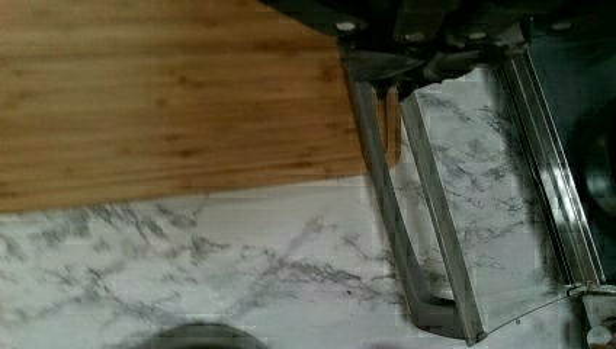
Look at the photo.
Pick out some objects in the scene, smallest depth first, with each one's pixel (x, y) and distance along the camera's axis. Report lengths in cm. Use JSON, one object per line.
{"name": "wooden cutting board", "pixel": [100, 101], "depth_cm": 40.0}
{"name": "black stove", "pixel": [576, 74], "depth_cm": 50.1}

